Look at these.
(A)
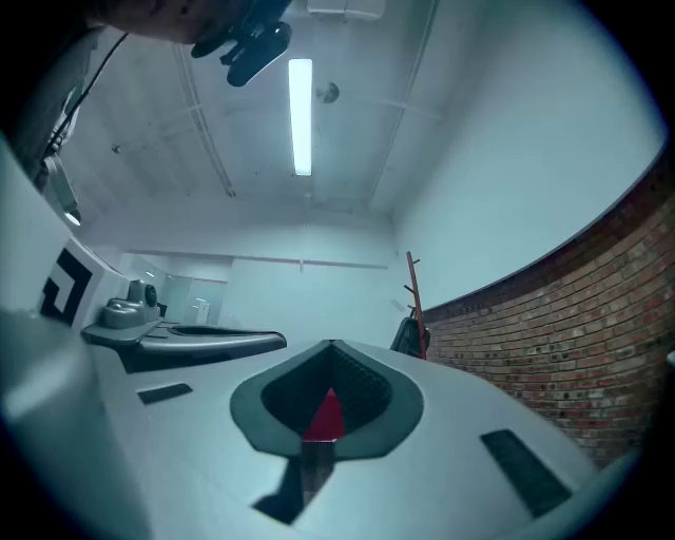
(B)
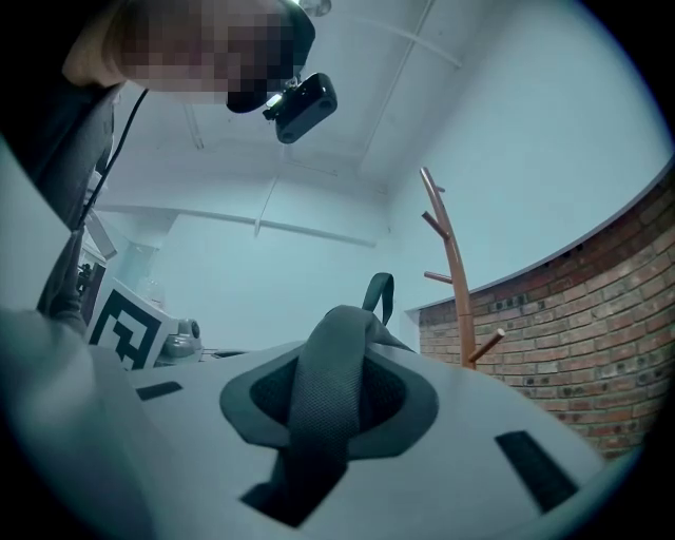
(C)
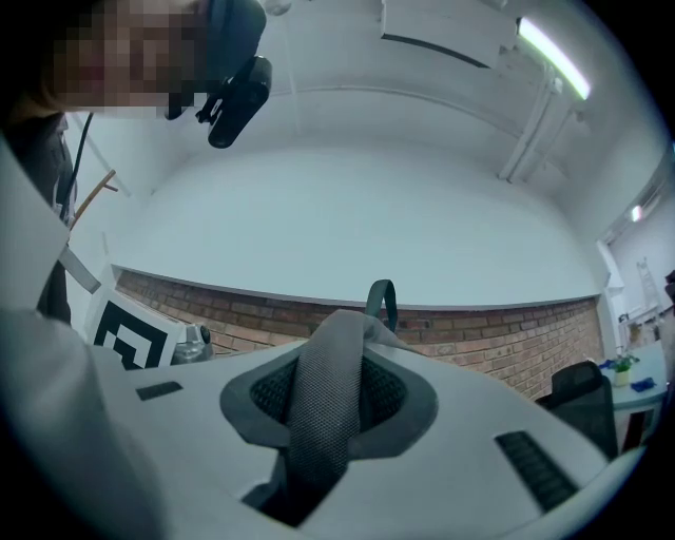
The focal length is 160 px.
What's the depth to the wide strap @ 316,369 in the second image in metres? about 0.07 metres
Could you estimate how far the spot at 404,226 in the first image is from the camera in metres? about 2.19 metres
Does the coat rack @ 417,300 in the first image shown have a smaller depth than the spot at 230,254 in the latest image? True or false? false
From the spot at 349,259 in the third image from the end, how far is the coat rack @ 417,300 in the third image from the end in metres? about 1.37 metres
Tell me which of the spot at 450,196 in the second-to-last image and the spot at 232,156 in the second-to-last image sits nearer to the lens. the spot at 450,196 in the second-to-last image
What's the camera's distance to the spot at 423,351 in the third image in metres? about 0.59 metres
